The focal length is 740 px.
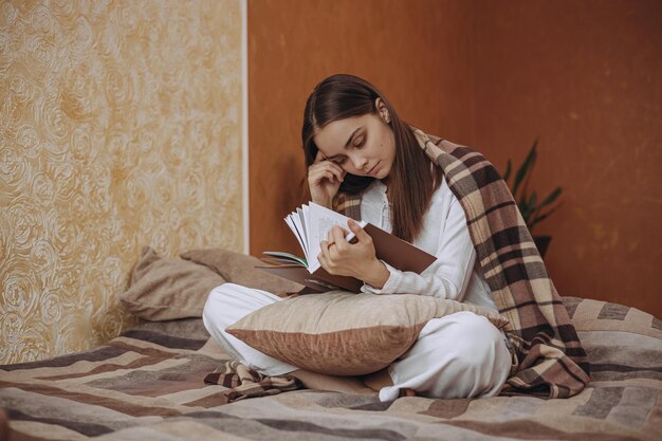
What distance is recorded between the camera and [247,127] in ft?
9.66

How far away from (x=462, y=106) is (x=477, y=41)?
0.43 metres

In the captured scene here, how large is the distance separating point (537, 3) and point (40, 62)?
124 inches

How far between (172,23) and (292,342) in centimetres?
148

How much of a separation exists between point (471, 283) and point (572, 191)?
2513 millimetres

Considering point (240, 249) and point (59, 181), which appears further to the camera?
point (240, 249)

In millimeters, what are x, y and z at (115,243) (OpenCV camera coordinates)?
(-708, 77, 2428)

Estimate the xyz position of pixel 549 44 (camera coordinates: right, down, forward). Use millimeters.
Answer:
(1279, -1028, 4320)

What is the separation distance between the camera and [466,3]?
4.64 metres

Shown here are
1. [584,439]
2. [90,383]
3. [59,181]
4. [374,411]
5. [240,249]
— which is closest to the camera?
[584,439]

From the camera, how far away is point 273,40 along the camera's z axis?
3068 millimetres

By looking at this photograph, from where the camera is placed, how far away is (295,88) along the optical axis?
317 centimetres

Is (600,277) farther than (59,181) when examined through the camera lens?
Yes

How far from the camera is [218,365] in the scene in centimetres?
210

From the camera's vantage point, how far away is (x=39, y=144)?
215cm

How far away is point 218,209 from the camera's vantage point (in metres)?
2.85

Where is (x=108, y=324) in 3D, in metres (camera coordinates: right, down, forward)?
(-0.73, 0.34, 2.42)

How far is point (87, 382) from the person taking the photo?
1845 millimetres

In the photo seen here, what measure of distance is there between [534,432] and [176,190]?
171 cm

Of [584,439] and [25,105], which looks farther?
[25,105]

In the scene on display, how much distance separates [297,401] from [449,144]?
2.70ft

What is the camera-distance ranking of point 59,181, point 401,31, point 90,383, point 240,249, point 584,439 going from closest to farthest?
point 584,439, point 90,383, point 59,181, point 240,249, point 401,31

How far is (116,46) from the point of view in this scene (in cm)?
242
